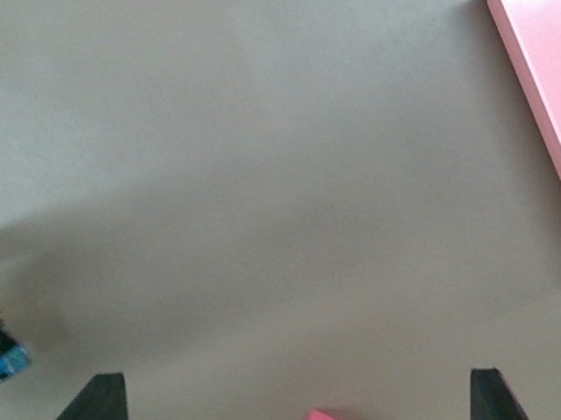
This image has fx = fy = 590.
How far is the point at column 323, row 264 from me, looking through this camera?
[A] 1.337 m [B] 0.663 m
[B]
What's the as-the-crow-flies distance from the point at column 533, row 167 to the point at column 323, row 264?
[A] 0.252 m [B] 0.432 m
[A]
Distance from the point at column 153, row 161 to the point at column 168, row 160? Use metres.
0.017 m
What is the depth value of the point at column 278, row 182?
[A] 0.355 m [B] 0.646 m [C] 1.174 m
[B]
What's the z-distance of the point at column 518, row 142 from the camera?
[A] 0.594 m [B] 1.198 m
[A]
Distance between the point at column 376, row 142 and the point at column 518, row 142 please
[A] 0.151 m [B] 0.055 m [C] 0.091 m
[A]
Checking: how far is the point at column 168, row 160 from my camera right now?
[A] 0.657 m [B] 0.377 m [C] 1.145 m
[A]
